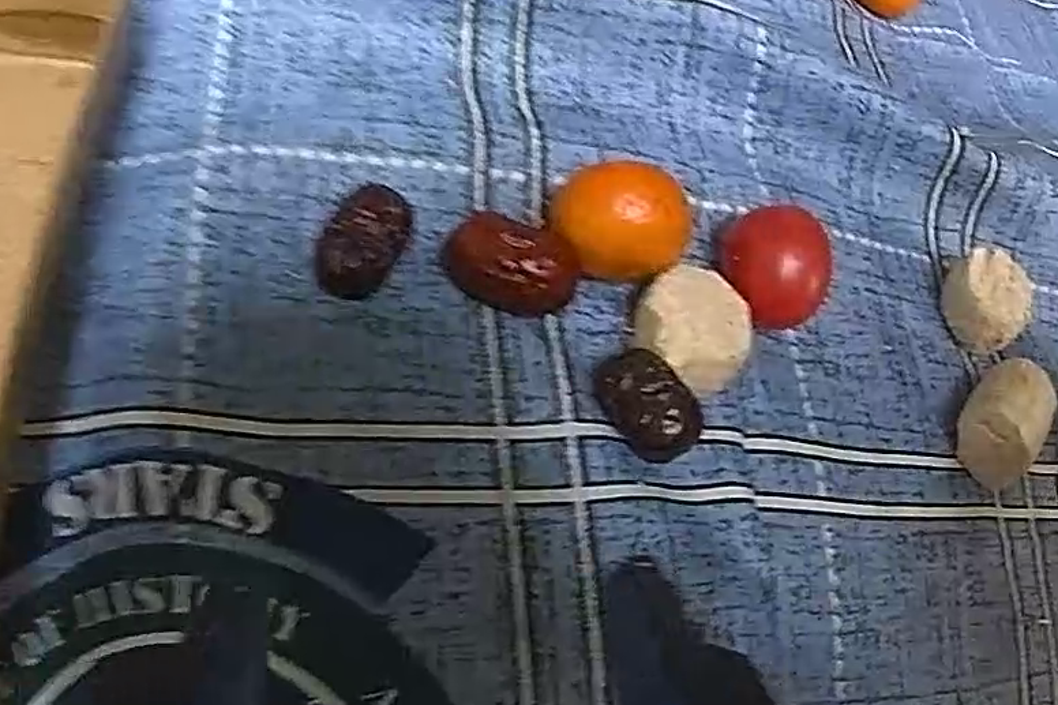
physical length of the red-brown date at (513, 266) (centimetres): 3
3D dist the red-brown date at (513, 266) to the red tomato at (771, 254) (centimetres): 7
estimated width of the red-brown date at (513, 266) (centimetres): 2
